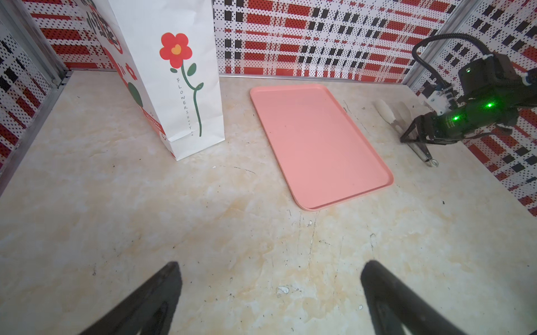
Which way, right or left, must a person slide the pink tray at (332, 166) in this image to put it in line with the gripper?
Left
What lateral direction should the gripper take to retreat from the paper bag at (155, 36)?
Right
When the pink tray at (332, 166) is the comparison point, does the paper bag at (155, 36) sit farther from the camera or closer to it?
Closer
To bring the pink tray at (332, 166) over to the paper bag at (155, 36), does the robot need to move it down or up in the image?
Up
